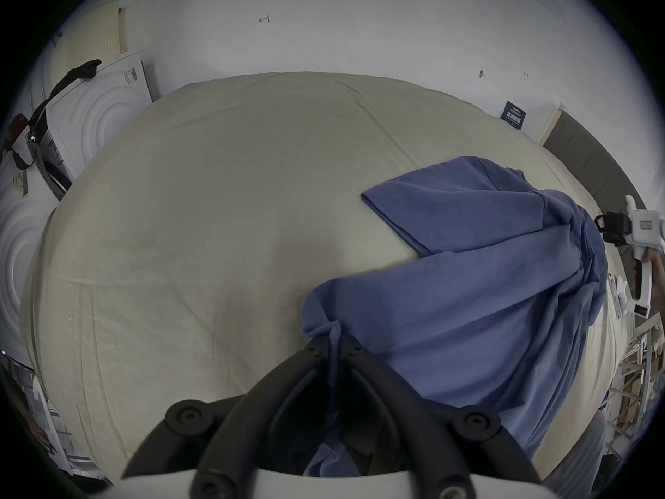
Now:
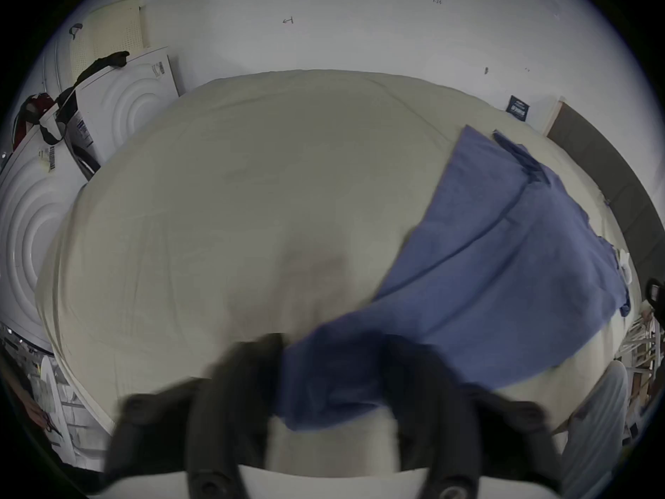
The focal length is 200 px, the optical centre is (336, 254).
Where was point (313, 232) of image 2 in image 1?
[188, 349]
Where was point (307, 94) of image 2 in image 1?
[253, 110]
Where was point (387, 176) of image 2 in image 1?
[292, 259]
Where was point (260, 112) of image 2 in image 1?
[193, 140]
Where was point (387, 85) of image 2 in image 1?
[359, 90]
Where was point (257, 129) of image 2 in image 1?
[177, 172]
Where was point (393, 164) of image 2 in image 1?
[309, 232]
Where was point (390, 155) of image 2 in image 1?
[310, 215]
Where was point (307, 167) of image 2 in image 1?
[200, 244]
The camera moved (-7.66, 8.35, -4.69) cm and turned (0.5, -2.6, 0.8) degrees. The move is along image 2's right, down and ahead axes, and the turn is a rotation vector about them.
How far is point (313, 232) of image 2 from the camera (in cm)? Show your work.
Same point in image 1: (188, 349)
Lens distortion: too large to triangulate
Depth ≈ 15.2 cm
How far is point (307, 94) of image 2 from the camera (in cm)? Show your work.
Same point in image 1: (253, 110)
Lens distortion: too large to triangulate
Depth ≈ 33.0 cm
